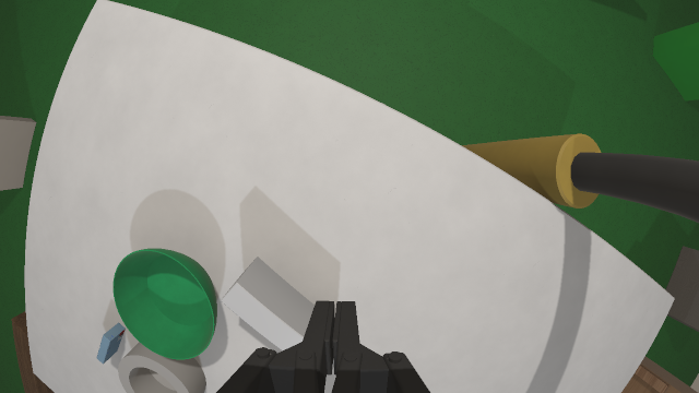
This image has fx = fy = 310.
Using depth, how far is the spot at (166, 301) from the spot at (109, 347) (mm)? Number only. 120
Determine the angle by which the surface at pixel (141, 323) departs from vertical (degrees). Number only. 17
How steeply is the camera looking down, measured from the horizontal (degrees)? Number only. 83
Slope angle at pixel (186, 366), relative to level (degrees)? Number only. 90
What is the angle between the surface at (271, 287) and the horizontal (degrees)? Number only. 90
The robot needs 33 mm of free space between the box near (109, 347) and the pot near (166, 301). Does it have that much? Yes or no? Yes
